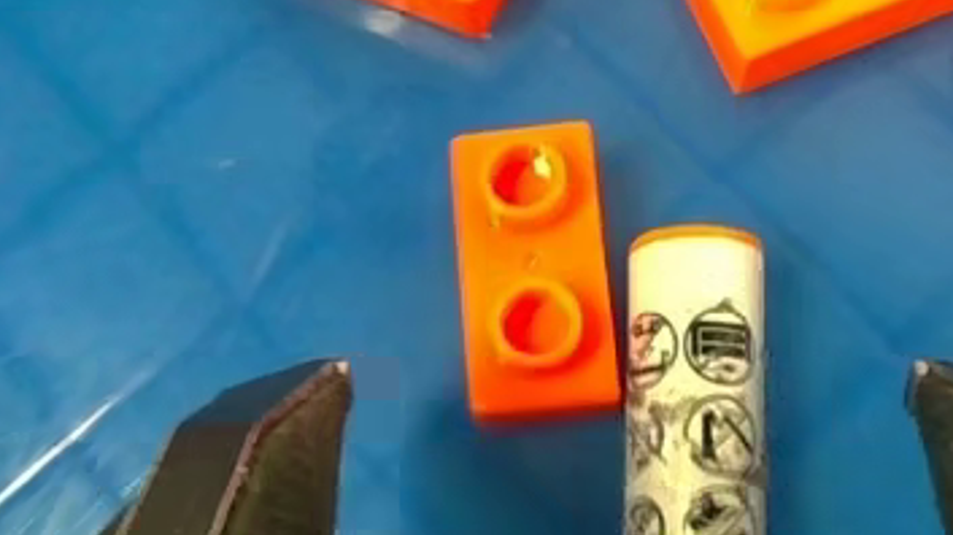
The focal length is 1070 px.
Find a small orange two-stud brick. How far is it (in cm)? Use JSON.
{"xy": [535, 268], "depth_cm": 11.8}
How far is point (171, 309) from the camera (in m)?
0.128
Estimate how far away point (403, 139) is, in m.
0.132
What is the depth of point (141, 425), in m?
0.124
